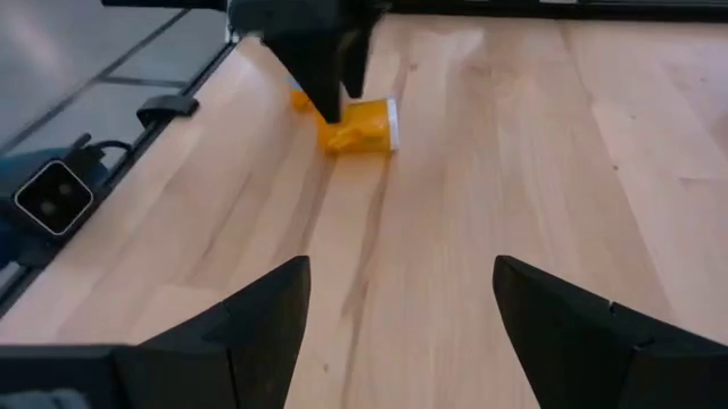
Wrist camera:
Pixel <673, 34> or pixel <445, 145>: which one is nearer the camera?

pixel <445, 145>

Using depth, how far is pixel <242, 119> from pixel <444, 339>? Round it.

29 cm

What distance is pixel <625, 299> from the camera at? Round it.

23 cm

Pixel <444, 339> is how far from the camera? Round it.

22 cm

